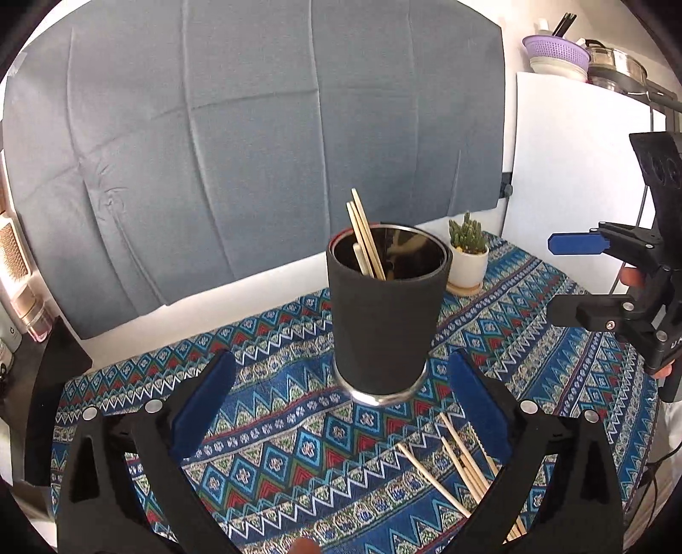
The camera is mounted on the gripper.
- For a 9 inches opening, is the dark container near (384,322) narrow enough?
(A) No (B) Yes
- B
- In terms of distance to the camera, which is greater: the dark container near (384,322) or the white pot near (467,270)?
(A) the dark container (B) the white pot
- B
